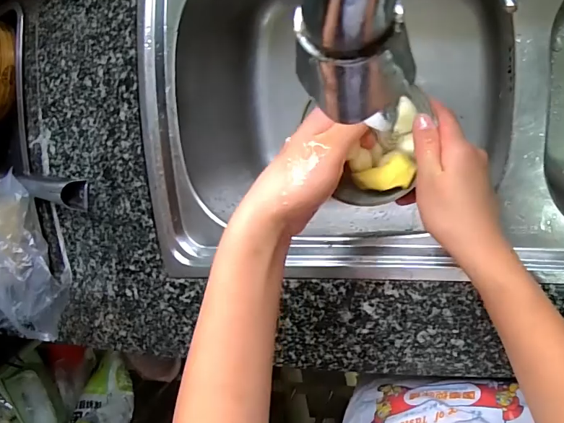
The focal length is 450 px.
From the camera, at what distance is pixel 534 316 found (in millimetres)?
267

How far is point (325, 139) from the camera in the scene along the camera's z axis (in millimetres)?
301

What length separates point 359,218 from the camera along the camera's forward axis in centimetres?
45.5

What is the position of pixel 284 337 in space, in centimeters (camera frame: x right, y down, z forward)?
(0.0, 13.0, 45.9)

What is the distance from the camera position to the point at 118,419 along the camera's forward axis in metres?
1.072

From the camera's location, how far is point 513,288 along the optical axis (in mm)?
274

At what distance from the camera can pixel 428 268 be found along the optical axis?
1.253 ft

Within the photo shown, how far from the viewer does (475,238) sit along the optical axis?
0.952 ft

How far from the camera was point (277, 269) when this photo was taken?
1.040 ft

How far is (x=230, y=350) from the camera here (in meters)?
0.292
